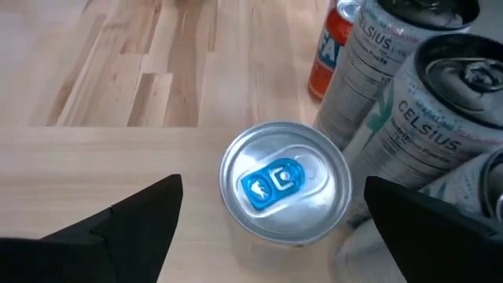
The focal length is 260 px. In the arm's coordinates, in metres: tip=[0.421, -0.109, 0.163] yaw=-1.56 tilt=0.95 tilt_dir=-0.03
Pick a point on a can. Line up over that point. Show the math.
Can: at (398, 23)
Where the gripper would land: (260, 246)
Offset right in the image ≈ 0.060 m
Offset up in the image ≈ 0.076 m
Image right, in the arm's axes = (cos(yaw), sin(yaw)) = (cos(-1.56), sin(-1.56)) = (0.011, -1.000)
Image up, in the arm's axes = (-sin(yaw), cos(yaw)) = (1.000, 0.011)
Move = offset right · image right + offset up · image up = 0.060 · (0.011, -1.000) + 0.076 · (1.000, 0.011) = (0.077, -0.059) m
Goal = tip + move = (0.421, -0.109) + (0.077, -0.059) = (0.498, -0.168) m
Length of the move = √(0.077² + (-0.059)²) = 0.097 m
Lined up to begin with (within 0.02 m)? 0.097 ≥ 0.02, so no
